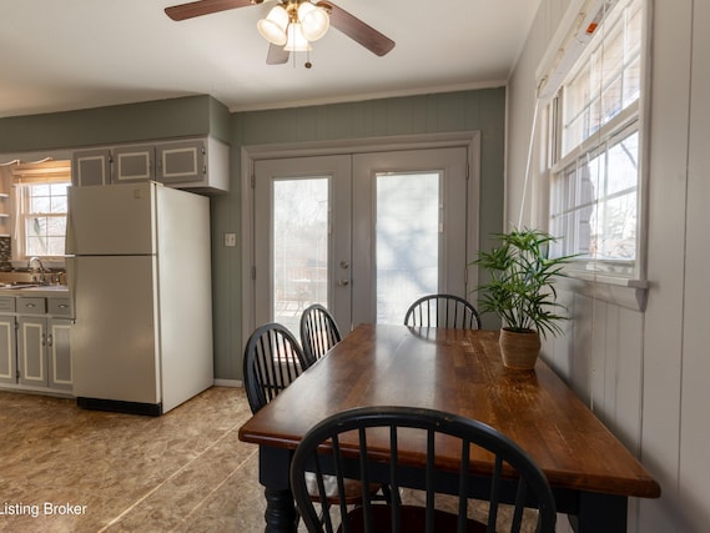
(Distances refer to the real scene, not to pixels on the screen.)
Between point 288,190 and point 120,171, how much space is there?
4.49 ft

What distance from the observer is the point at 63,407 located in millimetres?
2837

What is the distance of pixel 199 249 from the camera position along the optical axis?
3119 mm

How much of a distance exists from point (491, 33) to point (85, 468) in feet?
10.8

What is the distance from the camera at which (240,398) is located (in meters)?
3.05

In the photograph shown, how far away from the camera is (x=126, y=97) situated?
9.73ft

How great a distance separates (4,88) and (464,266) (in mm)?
3657

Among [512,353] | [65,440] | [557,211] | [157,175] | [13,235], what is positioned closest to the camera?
[512,353]

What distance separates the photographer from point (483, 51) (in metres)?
2.38

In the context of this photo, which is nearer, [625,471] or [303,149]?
[625,471]

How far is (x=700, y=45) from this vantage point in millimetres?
751

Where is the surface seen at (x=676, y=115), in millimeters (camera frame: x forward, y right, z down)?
(827, 679, -319)

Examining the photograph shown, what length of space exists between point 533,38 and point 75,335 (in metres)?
3.55

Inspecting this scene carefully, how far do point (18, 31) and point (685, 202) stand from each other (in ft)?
10.0

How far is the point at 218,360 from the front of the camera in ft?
10.9

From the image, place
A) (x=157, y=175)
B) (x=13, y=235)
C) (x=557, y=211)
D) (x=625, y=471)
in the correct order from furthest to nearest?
(x=13, y=235)
(x=157, y=175)
(x=557, y=211)
(x=625, y=471)

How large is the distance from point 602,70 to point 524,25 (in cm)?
104

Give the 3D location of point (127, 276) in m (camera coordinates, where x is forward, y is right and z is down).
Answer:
(2.67, -1.61, 0.07)

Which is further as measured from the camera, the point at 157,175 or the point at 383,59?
the point at 157,175

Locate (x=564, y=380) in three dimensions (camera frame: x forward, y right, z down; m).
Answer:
(1.49, 0.80, 0.44)

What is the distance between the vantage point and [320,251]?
3142mm

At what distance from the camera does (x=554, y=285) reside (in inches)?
64.2
